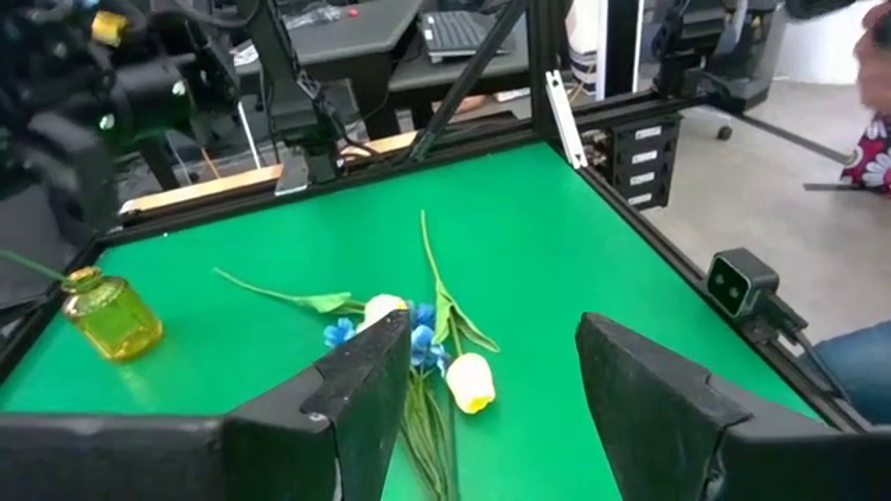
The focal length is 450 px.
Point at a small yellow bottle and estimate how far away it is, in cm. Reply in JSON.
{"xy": [113, 319], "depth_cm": 47.2}
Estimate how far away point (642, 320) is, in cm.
42.4
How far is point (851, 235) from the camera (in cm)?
162.4
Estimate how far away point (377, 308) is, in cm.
42.0
